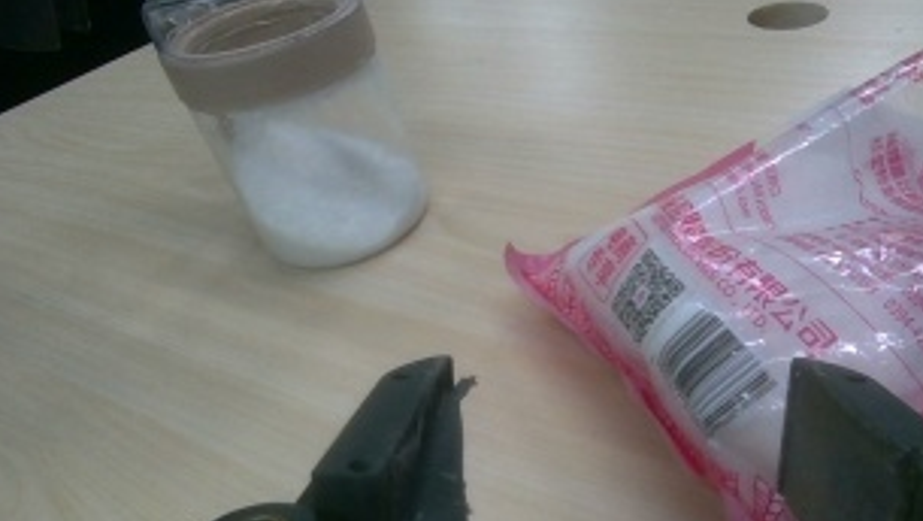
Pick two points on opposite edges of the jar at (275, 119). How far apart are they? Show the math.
Actual size ~ 7.2 cm
Edges: (210, 142), (385, 83)
Size in pixels = sqrt((385 - 210)**2 + (142 - 83)**2) = 185 px
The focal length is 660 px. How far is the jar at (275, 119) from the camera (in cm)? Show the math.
Depth = focal length * actual size / size in pixels = 660 * 7.2 / 185 = 25.7 cm
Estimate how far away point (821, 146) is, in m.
0.194
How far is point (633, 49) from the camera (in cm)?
41.3
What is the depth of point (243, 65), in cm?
22.8
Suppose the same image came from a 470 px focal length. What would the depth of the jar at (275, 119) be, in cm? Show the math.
Depth = focal length * actual size / size in pixels = 470 * 7.2 / 185 = 18.3 cm
